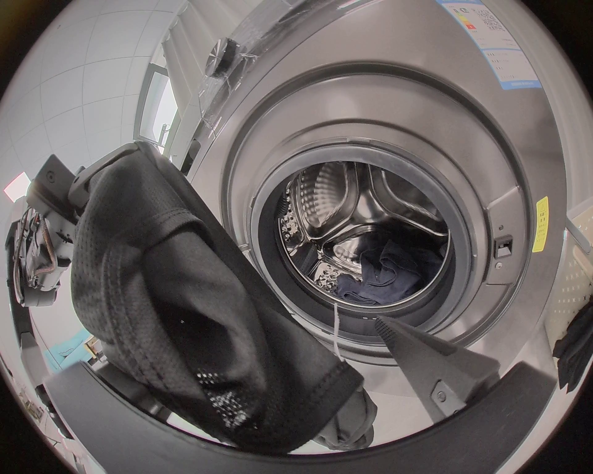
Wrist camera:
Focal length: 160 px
depth of point (x=328, y=130) (inches) = 5.5
estimated 3D distance, point (x=369, y=176) to point (x=328, y=130) (inches) = 11.3
range to point (x=250, y=171) (inches) = 8.4
closer to camera (point (x=298, y=197) vs point (x=246, y=221)) = point (x=246, y=221)
